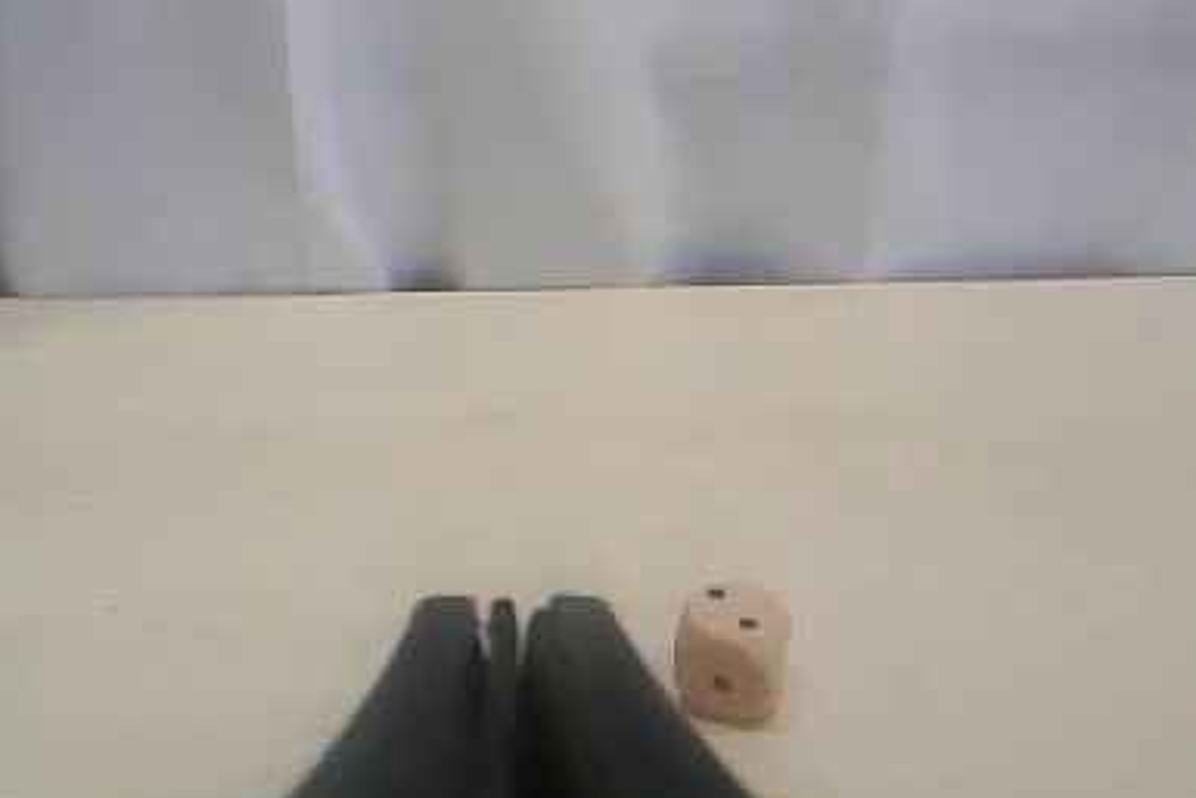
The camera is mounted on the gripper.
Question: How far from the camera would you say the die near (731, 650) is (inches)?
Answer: approx. 16.7 inches

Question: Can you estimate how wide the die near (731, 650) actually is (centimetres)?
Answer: approx. 3.1 centimetres

